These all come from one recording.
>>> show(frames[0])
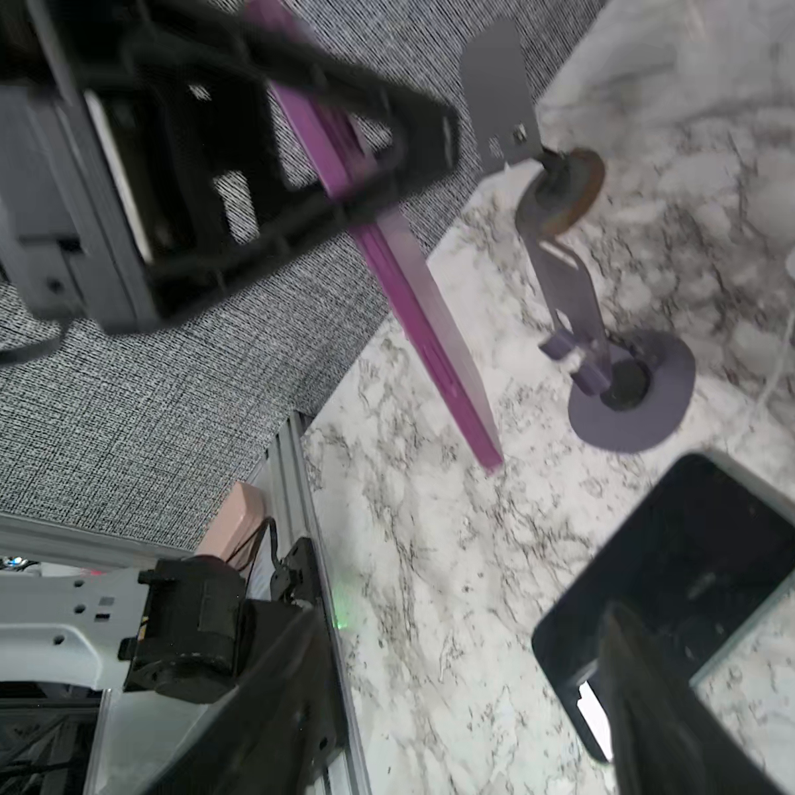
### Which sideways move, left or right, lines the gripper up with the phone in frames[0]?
Right

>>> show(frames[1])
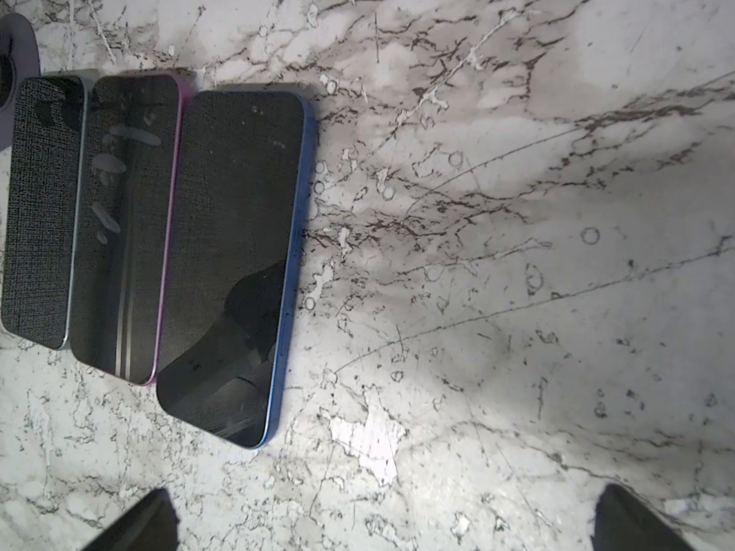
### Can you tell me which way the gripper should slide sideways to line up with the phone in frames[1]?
Left

